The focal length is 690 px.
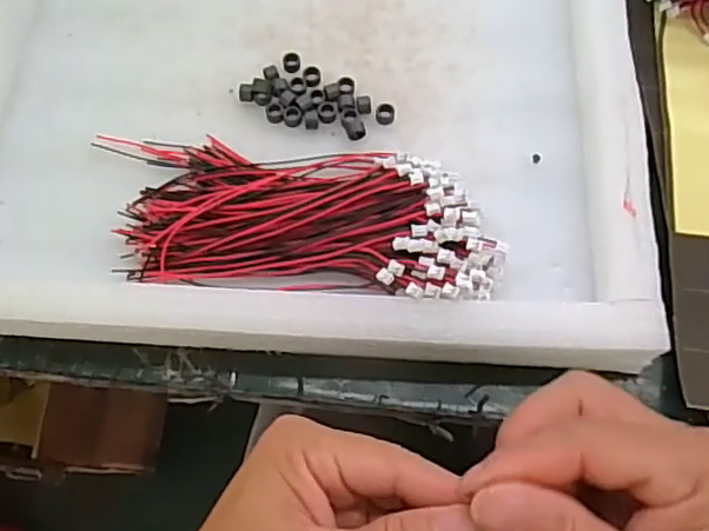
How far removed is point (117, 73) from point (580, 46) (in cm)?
25.7

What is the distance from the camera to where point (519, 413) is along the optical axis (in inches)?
9.94

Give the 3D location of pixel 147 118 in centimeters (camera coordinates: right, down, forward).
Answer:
(-11.5, -8.2, 36.8)

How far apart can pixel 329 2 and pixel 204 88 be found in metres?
0.092

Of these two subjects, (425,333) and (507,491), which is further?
(425,333)

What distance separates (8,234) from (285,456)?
0.198 metres

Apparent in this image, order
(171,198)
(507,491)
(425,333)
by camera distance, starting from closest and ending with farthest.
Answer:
1. (507,491)
2. (425,333)
3. (171,198)

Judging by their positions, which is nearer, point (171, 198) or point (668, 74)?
point (171, 198)

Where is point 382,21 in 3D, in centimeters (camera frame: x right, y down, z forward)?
(1.6, -14.3, 39.2)

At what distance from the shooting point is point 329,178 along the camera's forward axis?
341 mm

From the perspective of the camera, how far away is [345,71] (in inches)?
14.77

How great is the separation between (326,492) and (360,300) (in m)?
0.095

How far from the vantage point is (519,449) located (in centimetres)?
23.9

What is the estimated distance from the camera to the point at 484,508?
228mm

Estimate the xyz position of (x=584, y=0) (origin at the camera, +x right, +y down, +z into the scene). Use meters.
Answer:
(0.126, -0.146, 0.372)

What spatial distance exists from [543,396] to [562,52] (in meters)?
0.213

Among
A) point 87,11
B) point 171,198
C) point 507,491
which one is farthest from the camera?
point 87,11

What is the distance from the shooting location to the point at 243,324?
0.339 metres

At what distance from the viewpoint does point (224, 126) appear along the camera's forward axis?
0.368 metres

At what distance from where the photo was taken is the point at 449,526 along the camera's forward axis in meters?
0.235

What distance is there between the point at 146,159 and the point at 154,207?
34 mm

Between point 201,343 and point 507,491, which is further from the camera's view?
point 201,343

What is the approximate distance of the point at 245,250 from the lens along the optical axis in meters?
0.332
